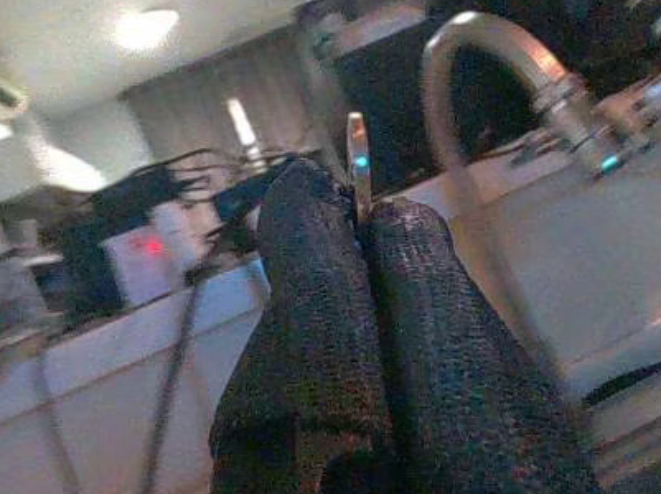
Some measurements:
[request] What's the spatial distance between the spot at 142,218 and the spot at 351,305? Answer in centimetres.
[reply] 51.5 cm
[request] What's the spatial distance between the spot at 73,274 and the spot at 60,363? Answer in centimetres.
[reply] 9.2 cm
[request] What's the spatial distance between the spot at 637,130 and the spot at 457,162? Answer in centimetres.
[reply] 18.6 cm
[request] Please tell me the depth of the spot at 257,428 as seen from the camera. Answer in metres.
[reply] 0.061 m
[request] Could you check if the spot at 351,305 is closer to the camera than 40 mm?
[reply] No
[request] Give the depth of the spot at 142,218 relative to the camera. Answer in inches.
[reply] 22.0 in
